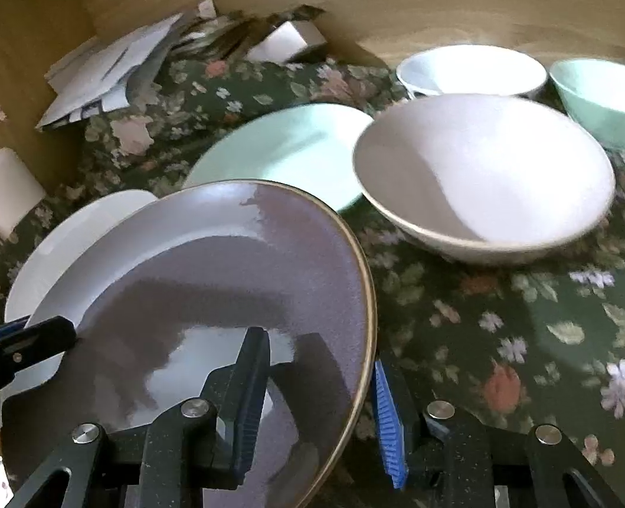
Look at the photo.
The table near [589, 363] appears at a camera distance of 5.2 inches.
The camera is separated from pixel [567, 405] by 5.0 inches.
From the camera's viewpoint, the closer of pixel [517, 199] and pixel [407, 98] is pixel [517, 199].
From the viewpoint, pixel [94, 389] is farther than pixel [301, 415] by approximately 1.6 inches.
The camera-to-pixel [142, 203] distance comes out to 12.9 inches.
